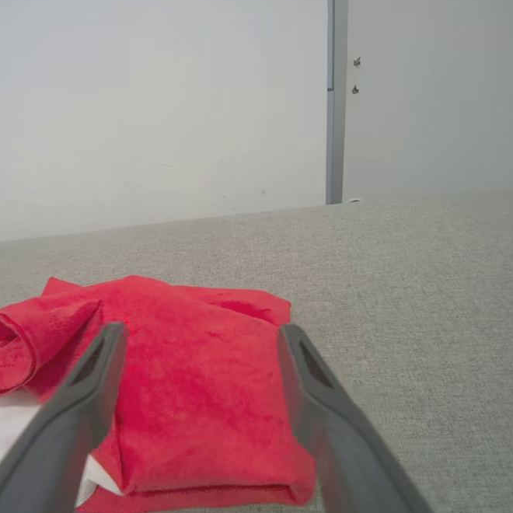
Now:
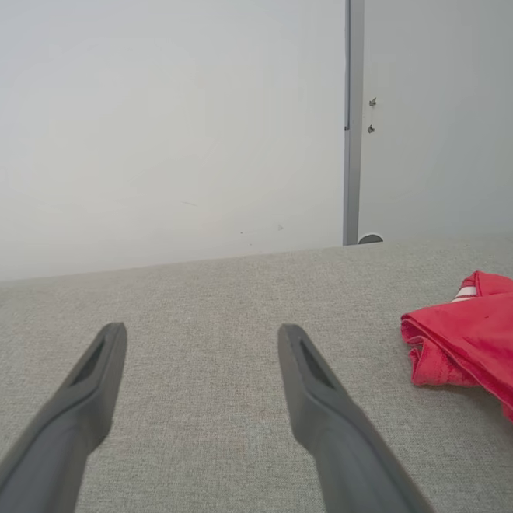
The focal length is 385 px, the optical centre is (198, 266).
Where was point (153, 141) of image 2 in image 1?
[133, 100]
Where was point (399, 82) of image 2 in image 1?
[382, 39]
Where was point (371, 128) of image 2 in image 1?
[355, 89]
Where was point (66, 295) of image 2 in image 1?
[42, 253]
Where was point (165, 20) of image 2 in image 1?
out of view
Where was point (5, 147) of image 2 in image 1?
out of view
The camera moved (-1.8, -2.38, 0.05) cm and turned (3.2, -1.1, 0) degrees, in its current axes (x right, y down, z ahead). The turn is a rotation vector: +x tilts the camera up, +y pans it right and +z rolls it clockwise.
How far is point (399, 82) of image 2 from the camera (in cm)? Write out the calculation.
In image 1: (382, 39)
Lens distortion: small
Corrected for the turn = (382, 39) rotated by (-3.2, 1.1, 0) degrees = (385, 65)
Disparity in y = 65 - 82 = -17 px
Pixels from centre = 65 - 266 = -201 px
Depth = (focal length × move down - pixels from centre × move ahead) / disparity = (385 × (-2.38) - (-201) × 0.05) / (-17) = (-916.3 - (-10.05)) / (-17) = -906.25 / (-17) = 53.3 cm
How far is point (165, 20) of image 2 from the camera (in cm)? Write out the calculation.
In image 1: out of view, so can't triangulate
Depth by eye ≈ 51.2 cm
